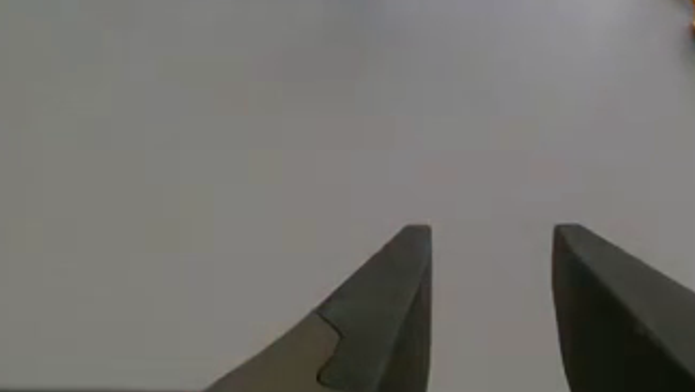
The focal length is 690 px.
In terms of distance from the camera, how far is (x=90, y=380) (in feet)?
0.803

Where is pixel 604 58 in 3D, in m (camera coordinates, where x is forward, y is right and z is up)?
(0.349, 0.136, 0.072)

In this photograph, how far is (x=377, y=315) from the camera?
7.5 centimetres

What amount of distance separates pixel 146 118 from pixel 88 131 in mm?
24

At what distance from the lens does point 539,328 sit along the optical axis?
25.3 centimetres

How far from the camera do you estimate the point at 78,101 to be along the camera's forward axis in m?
0.327

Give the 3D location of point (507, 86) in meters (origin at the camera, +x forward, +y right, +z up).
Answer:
(0.334, 0.080, 0.054)

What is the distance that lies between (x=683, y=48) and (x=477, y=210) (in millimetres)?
169

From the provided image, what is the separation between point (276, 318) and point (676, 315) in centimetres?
19.7

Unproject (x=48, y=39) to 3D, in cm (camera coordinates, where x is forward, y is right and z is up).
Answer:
(35.7, -14.8, 7.9)

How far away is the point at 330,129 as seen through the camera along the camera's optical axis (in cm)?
31.6

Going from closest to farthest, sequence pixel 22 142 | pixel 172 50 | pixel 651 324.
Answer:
pixel 651 324 < pixel 22 142 < pixel 172 50

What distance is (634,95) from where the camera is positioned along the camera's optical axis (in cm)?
33.1

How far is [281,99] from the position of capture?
1.078 ft

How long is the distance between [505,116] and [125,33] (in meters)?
0.196

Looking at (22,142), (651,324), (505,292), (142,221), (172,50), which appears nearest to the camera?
(651,324)

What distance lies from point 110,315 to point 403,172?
0.126m

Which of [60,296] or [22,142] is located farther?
[22,142]

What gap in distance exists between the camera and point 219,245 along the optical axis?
278 mm

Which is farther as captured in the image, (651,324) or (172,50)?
(172,50)

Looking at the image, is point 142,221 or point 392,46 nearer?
point 142,221

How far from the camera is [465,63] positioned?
0.346 metres

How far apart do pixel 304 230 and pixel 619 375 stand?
21.0cm
